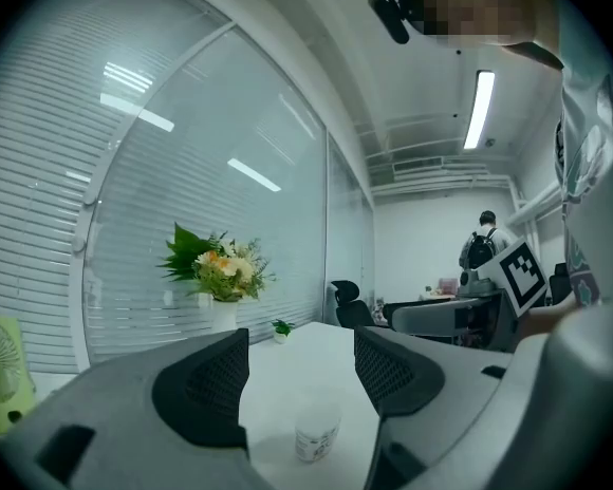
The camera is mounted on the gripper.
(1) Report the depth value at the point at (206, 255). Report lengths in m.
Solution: 0.249 m.
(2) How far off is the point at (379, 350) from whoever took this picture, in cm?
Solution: 6.1 cm.
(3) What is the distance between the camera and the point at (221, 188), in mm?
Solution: 461 mm.
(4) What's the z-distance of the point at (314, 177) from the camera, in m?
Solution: 1.015 m.
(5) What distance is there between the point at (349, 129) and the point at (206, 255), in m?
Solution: 2.557 m.
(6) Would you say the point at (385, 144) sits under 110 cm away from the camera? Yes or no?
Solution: No.
